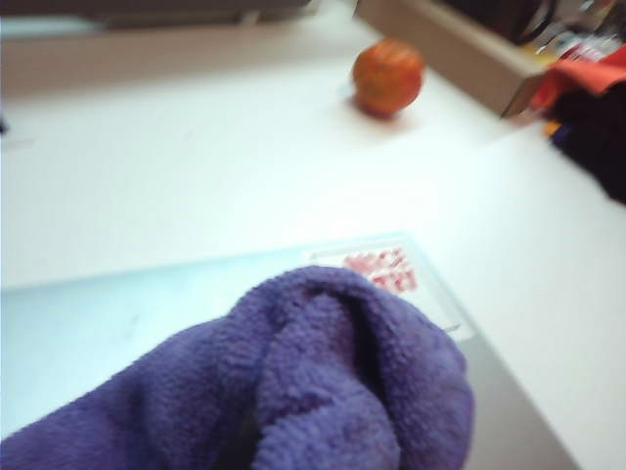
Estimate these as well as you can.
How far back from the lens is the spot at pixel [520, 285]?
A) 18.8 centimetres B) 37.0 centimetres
B)
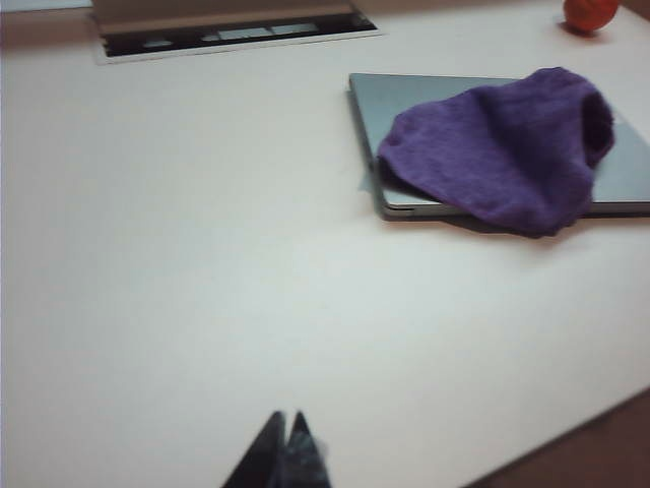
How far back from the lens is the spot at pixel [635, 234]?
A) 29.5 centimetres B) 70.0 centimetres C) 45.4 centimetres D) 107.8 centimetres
C)
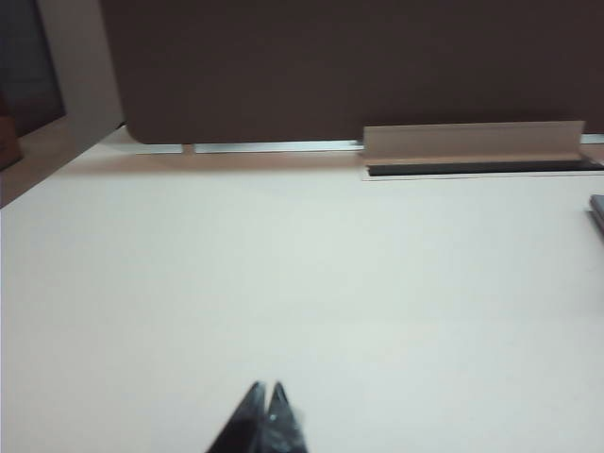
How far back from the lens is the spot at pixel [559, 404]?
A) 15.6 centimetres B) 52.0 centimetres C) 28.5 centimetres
C)
